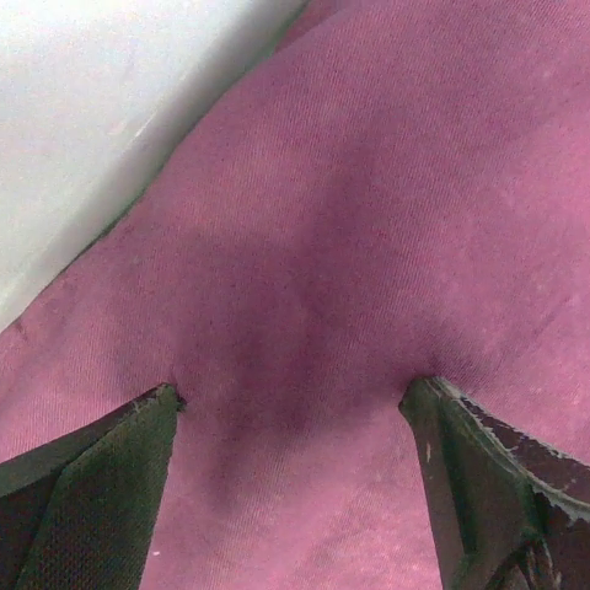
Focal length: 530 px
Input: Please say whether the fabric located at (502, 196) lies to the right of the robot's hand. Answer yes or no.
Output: yes
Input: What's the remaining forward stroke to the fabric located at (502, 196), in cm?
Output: 3.2
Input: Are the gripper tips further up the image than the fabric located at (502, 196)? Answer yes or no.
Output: no
